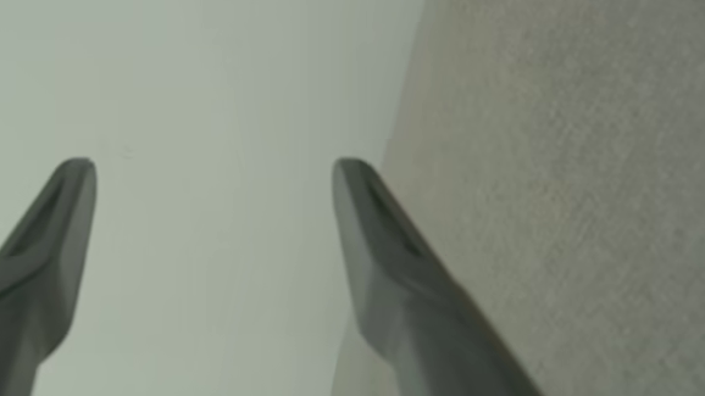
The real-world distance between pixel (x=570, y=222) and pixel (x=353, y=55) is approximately 42.9 cm.
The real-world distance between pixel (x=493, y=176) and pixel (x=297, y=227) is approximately 51.0 cm.
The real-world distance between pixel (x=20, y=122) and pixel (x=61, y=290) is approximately 65.0 cm.
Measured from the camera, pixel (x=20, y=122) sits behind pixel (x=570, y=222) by 37.9 cm.
